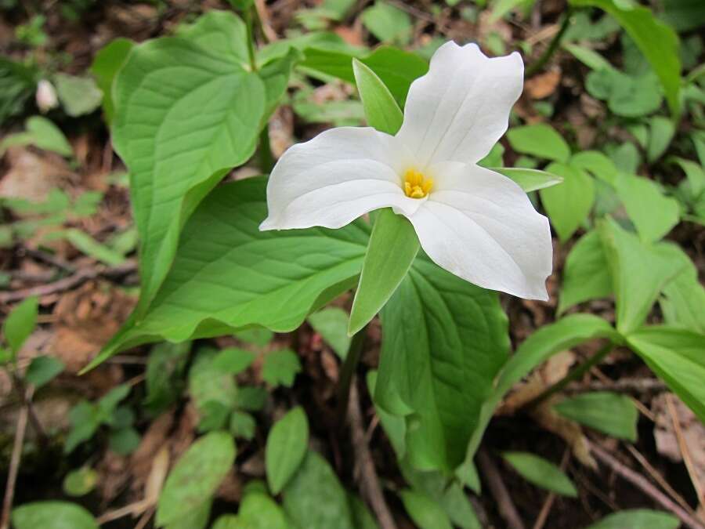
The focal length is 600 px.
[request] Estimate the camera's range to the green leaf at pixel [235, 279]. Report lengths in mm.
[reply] 201 millimeters.
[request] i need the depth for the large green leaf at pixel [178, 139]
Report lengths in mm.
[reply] That's 209 millimeters.
